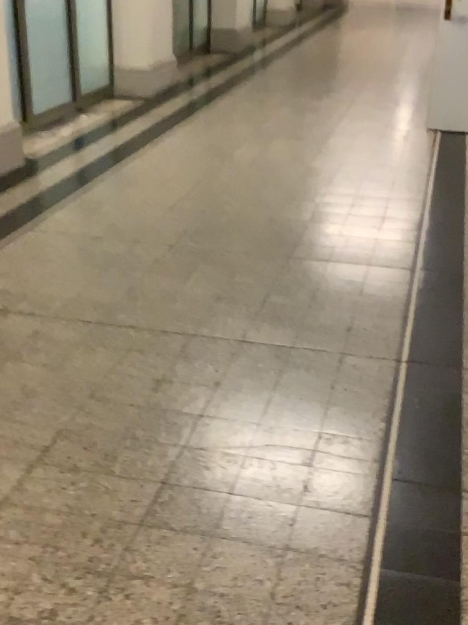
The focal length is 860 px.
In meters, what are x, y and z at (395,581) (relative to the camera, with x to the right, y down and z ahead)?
(0.40, 0.67, 2.13)

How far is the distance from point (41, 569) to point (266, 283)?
205 cm

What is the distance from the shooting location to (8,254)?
4.23 m

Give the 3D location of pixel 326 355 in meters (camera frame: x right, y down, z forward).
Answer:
(0.35, 0.16, 3.27)

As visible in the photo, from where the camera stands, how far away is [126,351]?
3278mm

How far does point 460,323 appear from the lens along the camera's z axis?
3.59 metres

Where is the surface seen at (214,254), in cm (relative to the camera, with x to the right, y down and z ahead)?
(-10, -29, 429)

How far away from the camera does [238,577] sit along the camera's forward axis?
214cm

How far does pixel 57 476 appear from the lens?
2524mm

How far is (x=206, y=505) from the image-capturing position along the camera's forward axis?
7.93 ft

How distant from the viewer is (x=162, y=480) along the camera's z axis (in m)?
2.52

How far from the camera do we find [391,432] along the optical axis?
2.78 meters

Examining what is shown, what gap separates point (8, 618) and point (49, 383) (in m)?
1.15

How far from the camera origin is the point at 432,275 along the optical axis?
408 centimetres
